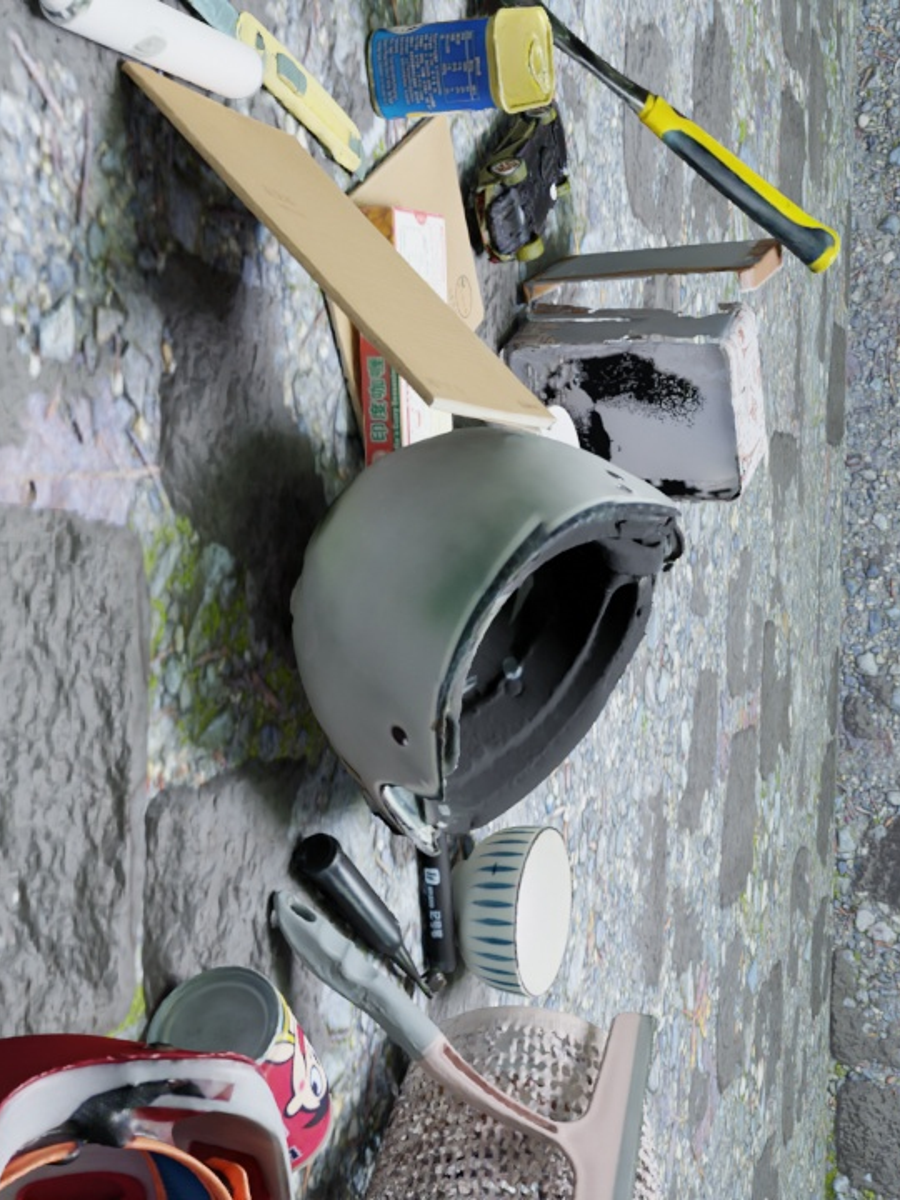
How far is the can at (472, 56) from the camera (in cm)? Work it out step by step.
Opposite edges: (367, 71), (553, 57)
Actual size ≈ 11.1 cm
Apparent size = sqrt((553 - 367)^2 + (71 - 57)^2) = 187 px
Focal length ≈ 1530 px
Depth = focal length * actual size / apparent size = 1530 * 11.1 / 187 = 90.8 cm
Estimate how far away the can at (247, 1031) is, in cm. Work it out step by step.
Opposite edges: (166, 996), (327, 1140)
Actual size ≈ 10.3 cm
Apparent size = sqrt((327 - 166)^2 + (1140 - 996)^2) = 216 px
Depth = focal length * actual size / apparent size = 1530 * 10.3 / 216 = 73.0 cm
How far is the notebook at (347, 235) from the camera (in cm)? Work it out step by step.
Opposite edges: (123, 66), (552, 423)
Actual size ≈ 25.8 cm
Apparent size = sqrt((552 - 123)^2 + (423 - 66)^2) = 558 px
Depth = focal length * actual size / apparent size = 1530 * 25.8 / 558 = 70.7 cm
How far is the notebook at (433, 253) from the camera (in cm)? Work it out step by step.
Opposite edges: (388, 150), (442, 434)
Actual size ≈ 17.8 cm
Apparent size = sqrt((442 - 388)^2 + (434 - 150)^2) = 289 px
Depth = focal length * actual size / apparent size = 1530 * 17.8 / 289 = 94.2 cm
